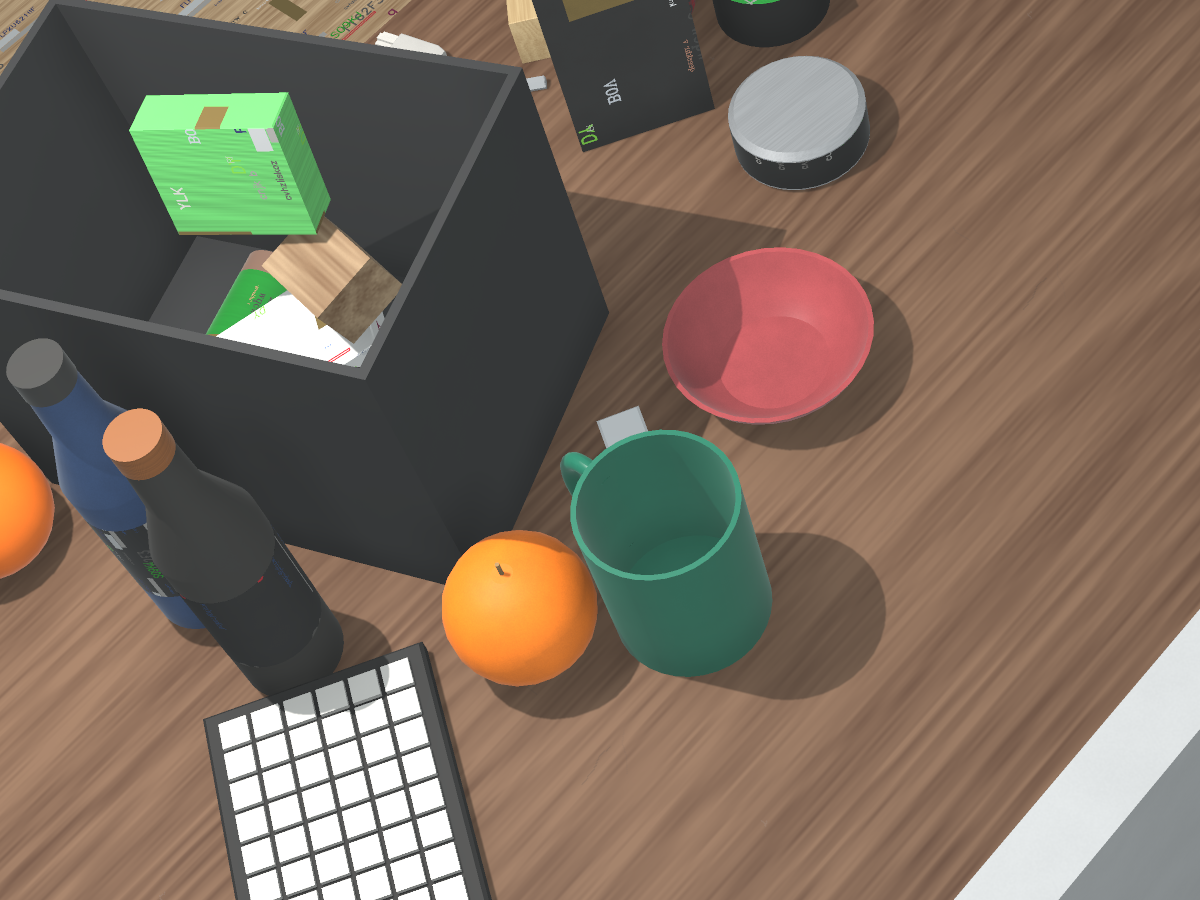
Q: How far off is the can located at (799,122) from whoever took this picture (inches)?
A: around 49 inches
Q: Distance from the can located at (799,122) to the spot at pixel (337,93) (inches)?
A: around 11 inches
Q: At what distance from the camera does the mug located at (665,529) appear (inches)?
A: around 45 inches
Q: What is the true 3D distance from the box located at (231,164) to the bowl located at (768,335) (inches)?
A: around 13 inches
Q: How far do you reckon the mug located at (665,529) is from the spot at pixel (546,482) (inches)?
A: around 4 inches
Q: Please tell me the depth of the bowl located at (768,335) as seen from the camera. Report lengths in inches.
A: around 48 inches
